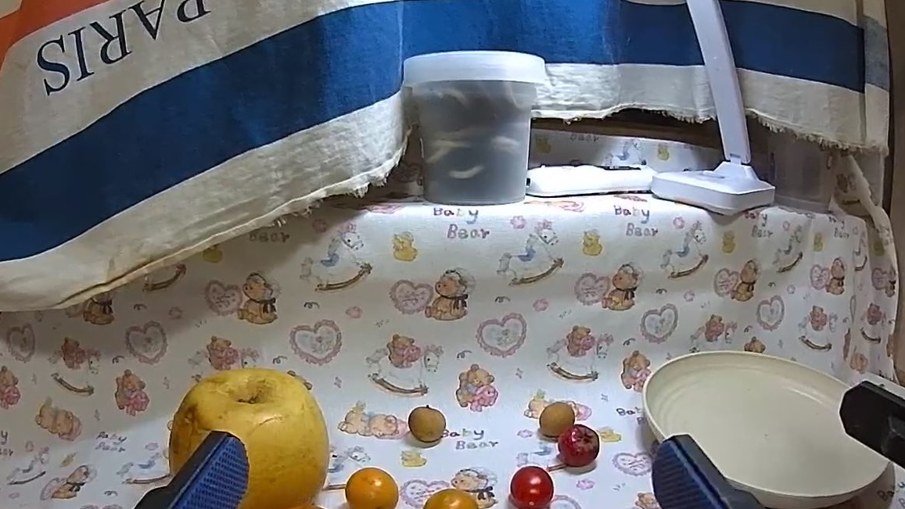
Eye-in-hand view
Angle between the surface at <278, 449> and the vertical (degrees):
27
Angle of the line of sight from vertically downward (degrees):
77
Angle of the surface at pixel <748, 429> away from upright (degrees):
88
